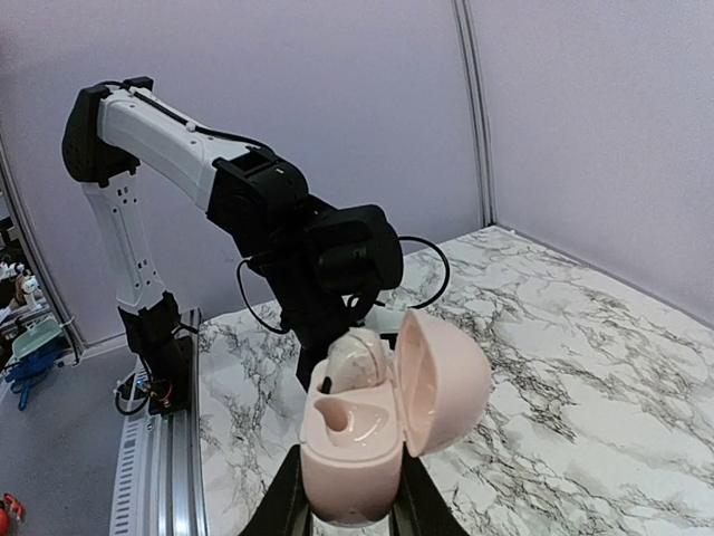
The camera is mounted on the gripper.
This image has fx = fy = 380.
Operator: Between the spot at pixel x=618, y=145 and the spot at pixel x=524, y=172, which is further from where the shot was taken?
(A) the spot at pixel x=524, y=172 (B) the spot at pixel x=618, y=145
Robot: (A)
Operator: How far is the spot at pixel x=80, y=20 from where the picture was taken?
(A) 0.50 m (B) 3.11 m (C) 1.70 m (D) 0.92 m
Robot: (A)
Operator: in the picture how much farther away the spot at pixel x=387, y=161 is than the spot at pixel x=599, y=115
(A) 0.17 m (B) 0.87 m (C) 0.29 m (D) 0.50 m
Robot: (C)
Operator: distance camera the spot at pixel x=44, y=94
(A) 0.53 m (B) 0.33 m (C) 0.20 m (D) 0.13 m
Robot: (A)
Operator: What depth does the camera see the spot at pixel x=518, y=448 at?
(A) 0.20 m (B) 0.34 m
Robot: (B)
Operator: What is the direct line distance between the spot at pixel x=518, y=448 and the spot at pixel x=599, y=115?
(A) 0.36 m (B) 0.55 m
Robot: (B)
